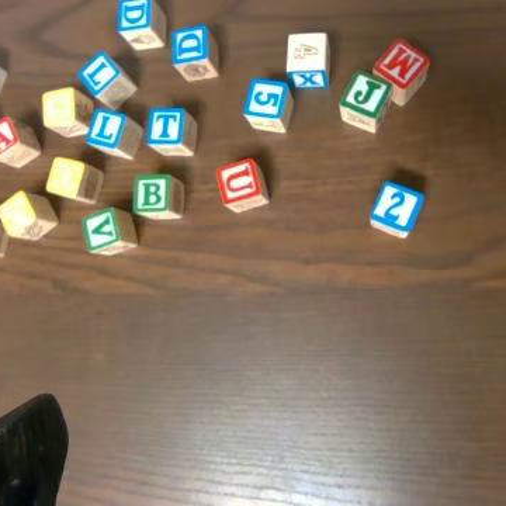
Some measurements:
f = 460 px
[request] Hey, is the hand aimed at the red-framed cube at (242, 182) to within about 1.6 centimeters?
[reply] No
[request] how far r the fingers from the yellow block at (66, 173)
I need it in cm. Answer in a sentence.
[reply] From the end effector fingertips to the yellow block at (66, 173) it is 34.6 centimeters.
[request] How much more must the gripper move forward for its fingers to be level with the red-framed cube at (242, 182), in cm? Answer in a sentence.
[reply] The along-axis distance from the fingertips to the red-framed cube at (242, 182) works out to 26.3 centimeters.
